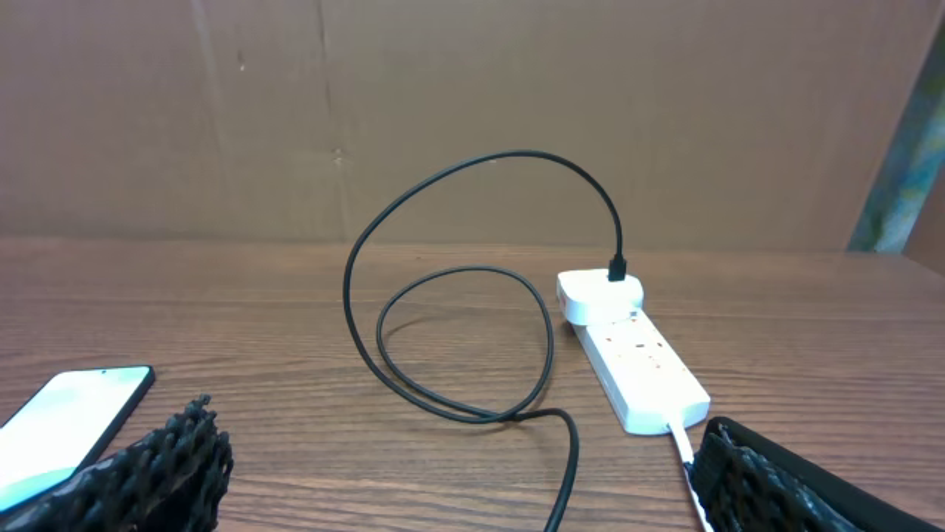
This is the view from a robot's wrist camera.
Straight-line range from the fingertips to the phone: 37.0cm.
